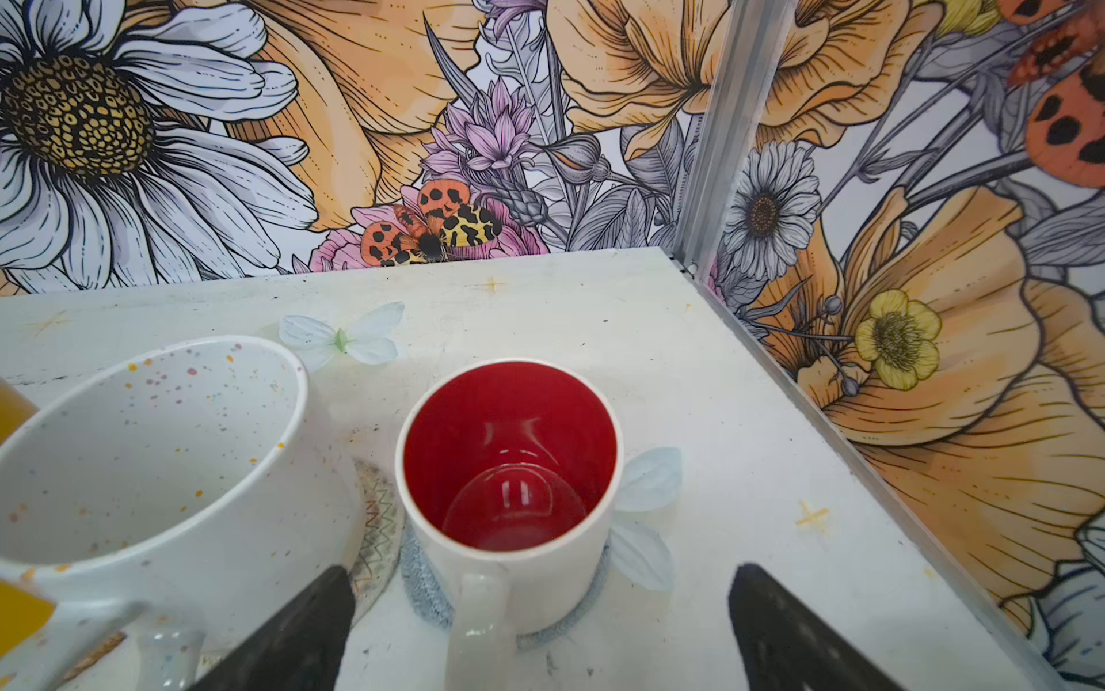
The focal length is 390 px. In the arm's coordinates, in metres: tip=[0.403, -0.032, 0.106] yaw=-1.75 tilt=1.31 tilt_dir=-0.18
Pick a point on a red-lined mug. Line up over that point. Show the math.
Red-lined mug: pixel (508, 452)
Going straight down, the gripper lands at: (534, 688)
Error right in the image ≈ -0.014 m
Error up in the image ≈ 0.087 m
Image right, in the arm's axes = (cos(yaw), sin(yaw)) = (cos(-1.75), sin(-1.75)) = (-0.178, -0.984)
Image up, in the arm's axes = (-sin(yaw), cos(yaw)) = (0.984, -0.178)
Move = error right * image right + error up * image up = -0.014 * (-0.178, -0.984) + 0.087 * (0.984, -0.178) = (0.088, -0.002) m
Target = tip + move = (0.403, -0.032) + (0.088, -0.002) = (0.491, -0.034) m
Length of the move = sqrt(0.088^2 + (-0.002)^2) = 0.088 m
Lined up to begin with (within 0.02 m)? 0.088 >= 0.02, so no
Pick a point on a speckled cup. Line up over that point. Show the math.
Speckled cup: pixel (182, 495)
Going straight down, the gripper lands at: (534, 688)
Error right in the image ≈ -0.161 m
Error up in the image ≈ 0.059 m
Image right, in the arm's axes = (cos(yaw), sin(yaw)) = (cos(-1.75), sin(-1.75)) = (-0.178, -0.984)
Image up, in the arm's axes = (-sin(yaw), cos(yaw)) = (0.984, -0.178)
Move = error right * image right + error up * image up = -0.161 * (-0.178, -0.984) + 0.059 * (0.984, -0.178) = (0.087, 0.148) m
Target = tip + move = (0.403, -0.032) + (0.087, 0.148) = (0.490, 0.116) m
Length of the move = sqrt(0.087^2 + 0.148^2) = 0.172 m
Lined up to begin with (within 0.02 m)? 0.172 >= 0.02, so no
